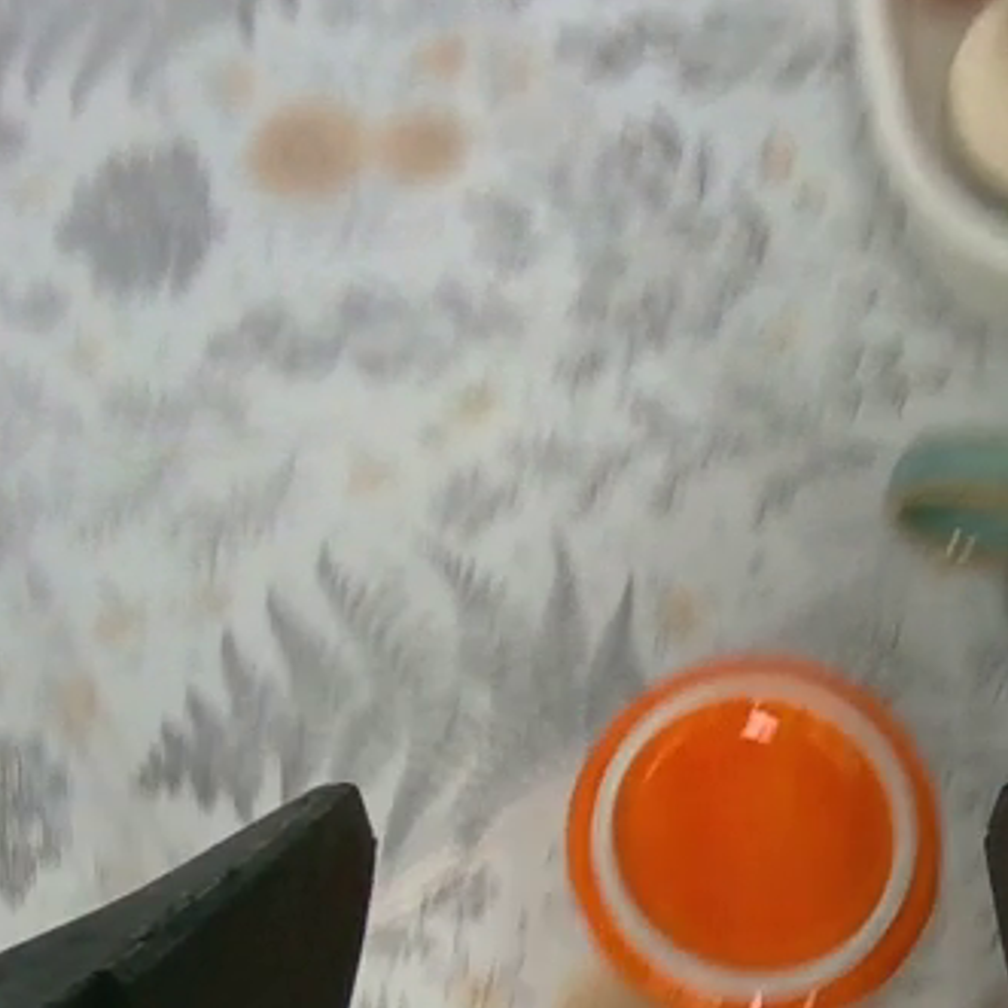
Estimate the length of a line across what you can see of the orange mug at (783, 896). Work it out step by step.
Physical size ≈ 7.5 cm
Endpoints: (619, 972), (937, 825)
Size in pixels = √((937 - 619)² + (972 - 825)²) = 350 px
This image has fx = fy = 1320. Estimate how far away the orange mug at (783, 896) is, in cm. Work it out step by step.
Distance = focal length × physical size / size in pixels = 1320 × 7.5 / 350 = 28.3 cm
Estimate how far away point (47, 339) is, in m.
0.43
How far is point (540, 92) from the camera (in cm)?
45.3
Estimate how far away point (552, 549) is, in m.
0.40
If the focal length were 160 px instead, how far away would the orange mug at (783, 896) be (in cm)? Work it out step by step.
Distance = focal length × physical size / size in pixels = 160 × 7.5 / 350 = 3.4 cm
